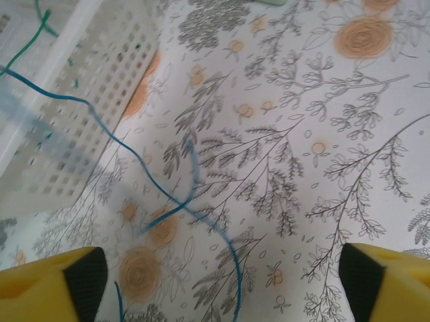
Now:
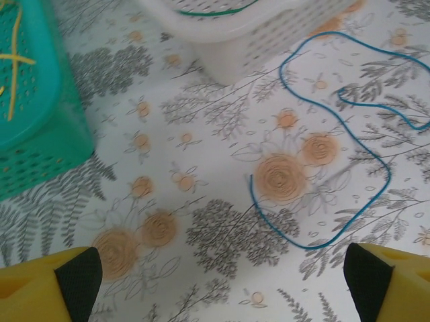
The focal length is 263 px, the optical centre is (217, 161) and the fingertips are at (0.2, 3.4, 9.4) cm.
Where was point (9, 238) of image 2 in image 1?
out of view
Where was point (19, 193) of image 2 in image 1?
out of view
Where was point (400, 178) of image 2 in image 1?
[236, 222]
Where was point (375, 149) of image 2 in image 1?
[207, 203]
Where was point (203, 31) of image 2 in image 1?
out of view
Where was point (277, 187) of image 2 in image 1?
[139, 284]
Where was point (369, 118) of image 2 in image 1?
[194, 172]
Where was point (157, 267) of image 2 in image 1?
out of view
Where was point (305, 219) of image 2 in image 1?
[169, 307]
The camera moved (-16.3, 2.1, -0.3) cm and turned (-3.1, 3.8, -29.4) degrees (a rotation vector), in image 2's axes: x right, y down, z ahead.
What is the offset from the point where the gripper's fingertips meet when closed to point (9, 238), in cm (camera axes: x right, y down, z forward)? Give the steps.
In image 1: out of view, so can't triangulate
Depth by eye ~ 22.1 cm
Right of the camera ~ -17.8 cm
Down from the camera ~ 6.6 cm
From the fingertips = (right, down, depth) - fingertips = (-17.8, 6.6, 22.1) - (0.2, 3.4, 9.4) = (-18.0, 3.2, 12.7) cm
Between the fingers? no
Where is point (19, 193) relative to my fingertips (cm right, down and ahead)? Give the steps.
In image 1: out of view, so can't triangulate
Depth by eye ~ 23.5 cm
Right of the camera ~ -18.0 cm
Down from the camera ~ 2.9 cm
From the fingertips = (right, down, depth) - fingertips = (-18.0, 2.9, 23.5) - (0.2, 3.4, 9.4) = (-18.2, -0.5, 14.1) cm
Between the fingers? no
